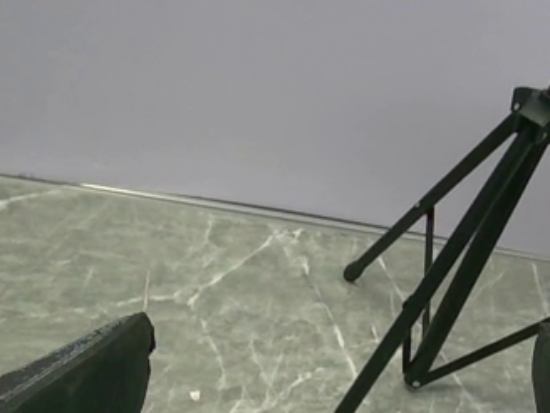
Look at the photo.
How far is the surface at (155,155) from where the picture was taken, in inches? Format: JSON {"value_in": 29.7}
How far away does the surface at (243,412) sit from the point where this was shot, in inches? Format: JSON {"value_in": 20.8}
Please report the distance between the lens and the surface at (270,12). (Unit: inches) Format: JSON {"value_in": 26.6}
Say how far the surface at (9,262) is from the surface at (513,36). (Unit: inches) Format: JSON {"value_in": 21.8}
